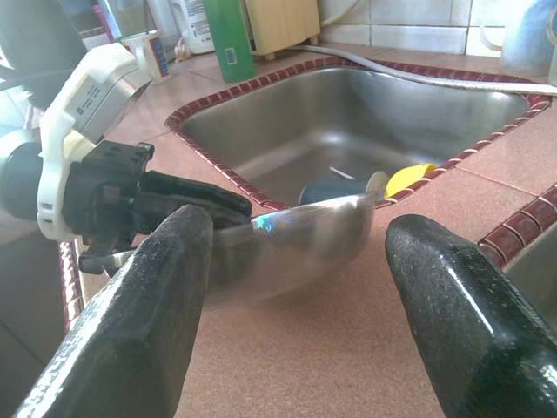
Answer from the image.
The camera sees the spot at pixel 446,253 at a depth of 72 millimetres.
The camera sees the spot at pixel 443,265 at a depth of 71 millimetres.
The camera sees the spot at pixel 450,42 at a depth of 516 millimetres.
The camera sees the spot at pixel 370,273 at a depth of 205 millimetres.
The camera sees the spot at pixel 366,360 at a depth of 162 millimetres.
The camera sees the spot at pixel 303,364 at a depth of 167 millimetres.
